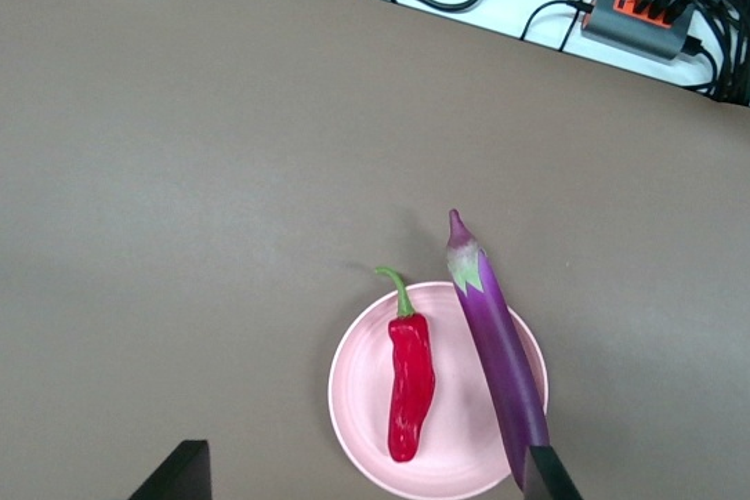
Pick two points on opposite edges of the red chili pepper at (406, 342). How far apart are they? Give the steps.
Actual span ≈ 15.8 cm
Opposite edges: (402, 280), (414, 454)
Apparent span = √((414 - 402)² + (454 - 280)²) = 174 px
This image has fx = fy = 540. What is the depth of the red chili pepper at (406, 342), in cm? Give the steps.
Depth = focal length × actual span / apparent span = 540 × 15.8 / 174 = 49.0 cm
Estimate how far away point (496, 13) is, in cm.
51.9
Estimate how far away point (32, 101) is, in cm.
49.4
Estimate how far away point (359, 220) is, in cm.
50.6
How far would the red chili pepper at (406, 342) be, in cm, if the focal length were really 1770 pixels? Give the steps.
Depth = focal length × actual span / apparent span = 1770 × 15.8 / 174 = 160.7 cm
